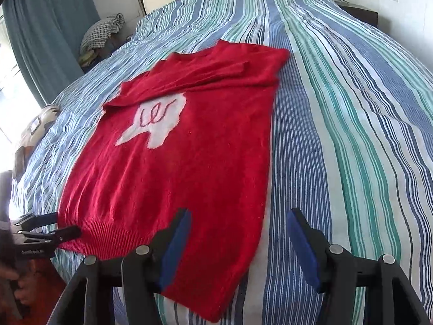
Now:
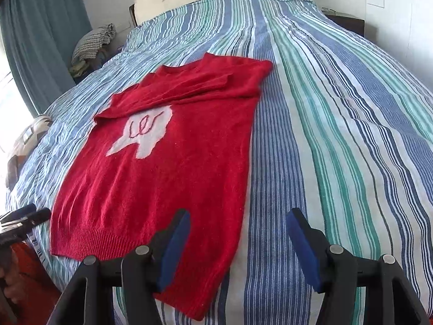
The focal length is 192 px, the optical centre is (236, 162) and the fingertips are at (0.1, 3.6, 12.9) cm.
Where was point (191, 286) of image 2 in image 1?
[207, 286]
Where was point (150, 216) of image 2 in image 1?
[162, 211]
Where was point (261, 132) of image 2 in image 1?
[281, 122]
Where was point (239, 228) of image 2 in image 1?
[260, 224]
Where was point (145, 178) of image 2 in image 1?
[157, 169]
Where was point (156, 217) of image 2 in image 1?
[168, 212]
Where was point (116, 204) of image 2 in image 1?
[127, 197]
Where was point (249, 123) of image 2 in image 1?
[268, 112]
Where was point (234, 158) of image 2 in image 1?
[253, 150]
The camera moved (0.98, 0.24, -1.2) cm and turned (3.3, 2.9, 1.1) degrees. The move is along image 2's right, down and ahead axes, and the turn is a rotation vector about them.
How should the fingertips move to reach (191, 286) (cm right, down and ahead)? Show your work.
Match in image 1: (207, 286)
Lens distortion: large, but it has little effect on this depth
Corrected for the turn = (207, 286) rotated by (-3.3, -2.9, -1.1) degrees = (198, 304)
Disparity in y = 304 - 286 = 18 px
Pixels from centre = 304 - 162 = 142 px
Depth = (focal length * move down - pixels from centre * move ahead) / disparity = (192 * 0.24 - 142 * (-1.2)) / 18 = (46.08 - (-170.4)) / 18 = 216.48 / 18 = 12.0 cm
Right of the camera ≈ -3.4 cm
Down from the camera ≈ 9.3 cm
Offset = (right, down, depth) - fingertips = (-3.4, 9.3, 12.0) - (0.1, 3.6, 12.9) = (-3.5, 5.7, -0.9) cm
Would closing now pinch that exact spot? no
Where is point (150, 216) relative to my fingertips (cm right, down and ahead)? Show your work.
Match in image 1: (162, 211)
Lens distortion: too large to triangulate
Depth ≈ 16.8 cm
Right of the camera ≈ -8.4 cm
Down from the camera ≈ 5.3 cm
Offset = (right, down, depth) - fingertips = (-8.4, 5.3, 16.8) - (0.1, 3.6, 12.9) = (-8.5, 1.7, 3.9) cm
Would closing now pinch that exact spot? no
